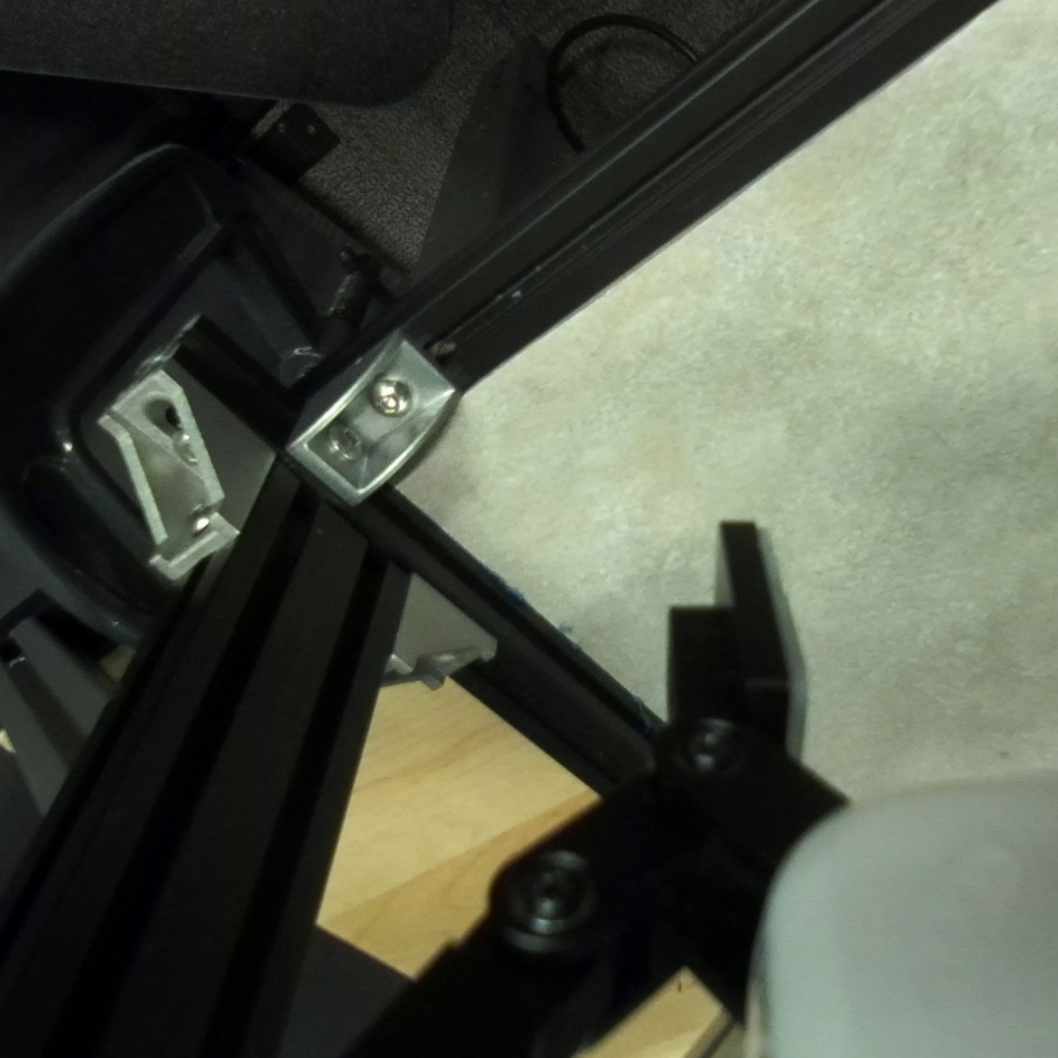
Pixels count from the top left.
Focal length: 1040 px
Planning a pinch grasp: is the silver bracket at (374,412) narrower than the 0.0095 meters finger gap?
nope
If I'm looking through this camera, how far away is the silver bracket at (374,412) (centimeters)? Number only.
22.6
